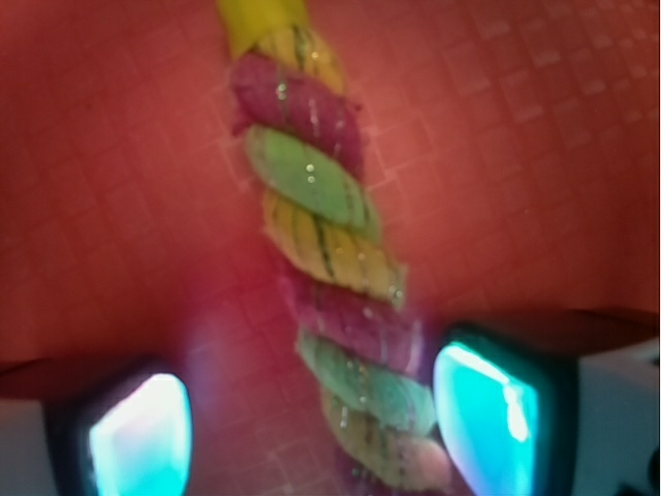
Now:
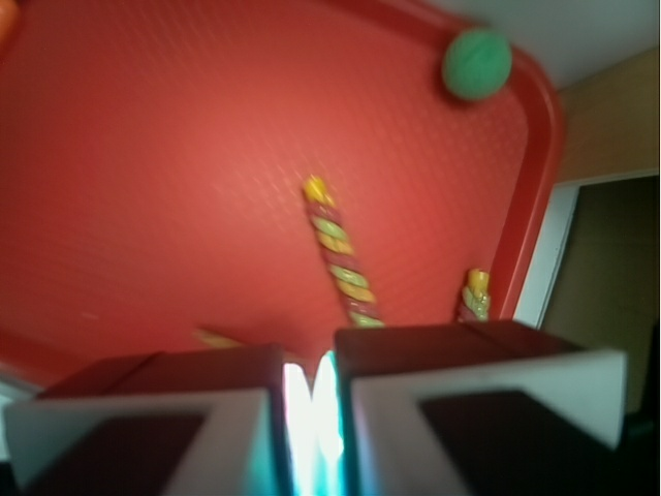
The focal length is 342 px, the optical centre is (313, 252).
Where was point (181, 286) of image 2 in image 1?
out of view
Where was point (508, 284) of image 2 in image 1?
out of view
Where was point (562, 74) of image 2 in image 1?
out of view
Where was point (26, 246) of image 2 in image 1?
out of view
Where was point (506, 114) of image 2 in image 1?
out of view
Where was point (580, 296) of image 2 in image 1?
out of view
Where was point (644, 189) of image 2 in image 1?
out of view
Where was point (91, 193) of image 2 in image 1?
out of view
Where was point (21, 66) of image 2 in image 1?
out of view
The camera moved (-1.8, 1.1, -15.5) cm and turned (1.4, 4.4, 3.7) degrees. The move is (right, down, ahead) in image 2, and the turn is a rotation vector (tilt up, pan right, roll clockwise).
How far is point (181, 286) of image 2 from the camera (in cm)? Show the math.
Match in image 1: out of view, so can't triangulate
Estimated depth ≈ 20.5 cm
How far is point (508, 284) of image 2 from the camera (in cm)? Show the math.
Match in image 1: out of view, so can't triangulate
Estimated depth ≈ 22.4 cm
